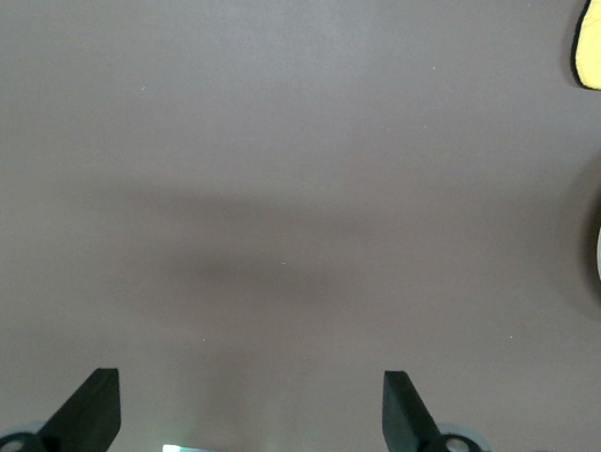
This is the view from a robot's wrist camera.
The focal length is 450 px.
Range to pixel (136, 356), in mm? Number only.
657
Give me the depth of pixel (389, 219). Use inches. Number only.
24.5
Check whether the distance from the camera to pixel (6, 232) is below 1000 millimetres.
yep
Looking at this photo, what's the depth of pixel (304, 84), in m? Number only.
0.566
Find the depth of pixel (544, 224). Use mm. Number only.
642
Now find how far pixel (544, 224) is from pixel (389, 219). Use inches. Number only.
8.7
